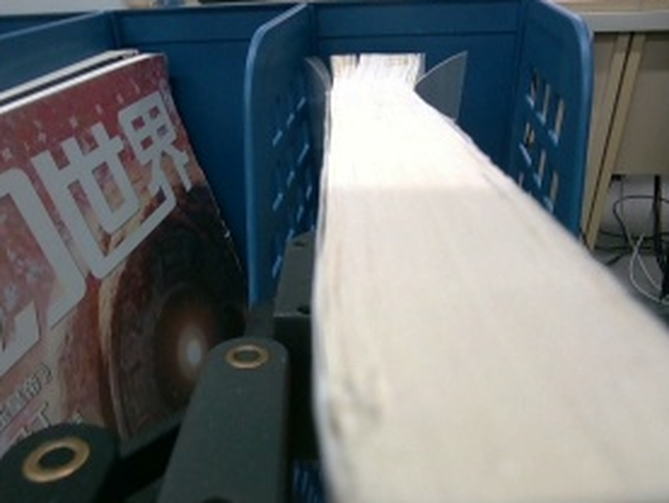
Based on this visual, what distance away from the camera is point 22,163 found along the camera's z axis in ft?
0.446

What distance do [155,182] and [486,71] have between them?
13.3cm

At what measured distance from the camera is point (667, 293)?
46.24 inches

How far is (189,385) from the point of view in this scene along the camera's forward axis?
0.639ft

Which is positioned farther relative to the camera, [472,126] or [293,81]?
[472,126]

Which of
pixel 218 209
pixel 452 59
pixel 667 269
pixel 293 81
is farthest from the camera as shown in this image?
pixel 667 269

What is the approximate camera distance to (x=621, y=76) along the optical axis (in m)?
1.202

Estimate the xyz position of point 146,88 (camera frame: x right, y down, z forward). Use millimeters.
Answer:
(-72, -62, 197)

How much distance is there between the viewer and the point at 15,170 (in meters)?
0.134

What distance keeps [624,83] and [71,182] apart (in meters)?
1.349

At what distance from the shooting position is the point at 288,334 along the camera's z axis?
0.262 feet

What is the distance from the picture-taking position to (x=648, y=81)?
3.952 feet

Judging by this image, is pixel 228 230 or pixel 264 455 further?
pixel 228 230

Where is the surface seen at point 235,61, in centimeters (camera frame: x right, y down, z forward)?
(-4.0, -7.7, 21.2)

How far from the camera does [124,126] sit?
17.9 cm

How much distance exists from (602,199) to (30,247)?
1483mm

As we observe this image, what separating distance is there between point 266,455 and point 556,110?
13.4cm
